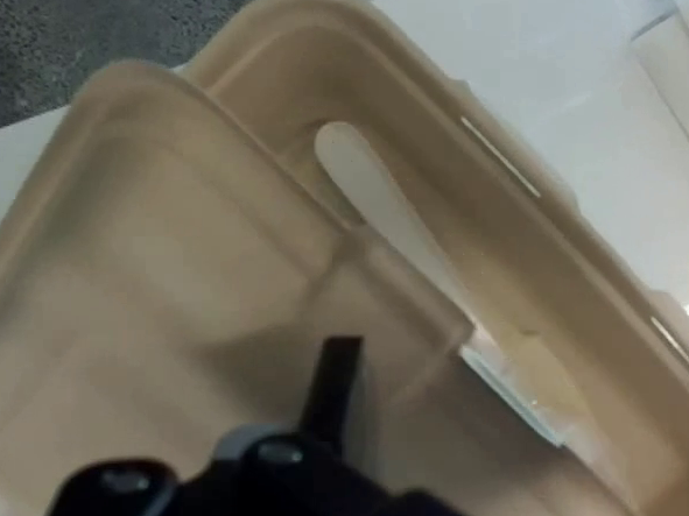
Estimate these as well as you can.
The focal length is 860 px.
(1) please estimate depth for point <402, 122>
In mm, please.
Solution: It's roughly 211 millimeters from the lens.
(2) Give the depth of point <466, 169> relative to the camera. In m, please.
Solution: Looks like 0.208 meters.
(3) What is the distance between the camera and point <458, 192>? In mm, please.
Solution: 211 millimeters.
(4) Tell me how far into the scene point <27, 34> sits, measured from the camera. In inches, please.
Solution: Somewhere near 47.0 inches.
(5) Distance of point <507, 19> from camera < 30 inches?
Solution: yes
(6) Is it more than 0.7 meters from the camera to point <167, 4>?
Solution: yes
